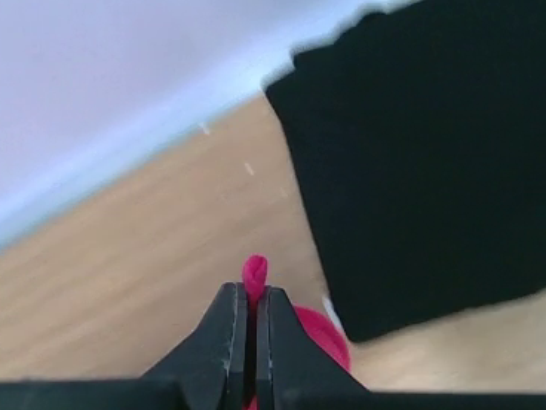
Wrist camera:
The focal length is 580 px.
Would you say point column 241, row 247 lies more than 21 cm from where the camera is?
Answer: yes
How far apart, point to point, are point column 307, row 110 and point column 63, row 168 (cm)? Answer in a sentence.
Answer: The distance from point column 307, row 110 to point column 63, row 168 is 23.9 cm.
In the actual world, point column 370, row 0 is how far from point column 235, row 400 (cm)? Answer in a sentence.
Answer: Taking depth into account, point column 370, row 0 and point column 235, row 400 are 41.8 cm apart.
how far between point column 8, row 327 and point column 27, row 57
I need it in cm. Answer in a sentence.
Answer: Measured in 3D, the distance from point column 8, row 327 to point column 27, row 57 is 25.1 cm.
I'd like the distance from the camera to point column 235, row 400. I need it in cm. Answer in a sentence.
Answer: From the lens, point column 235, row 400 is about 7.6 cm away.
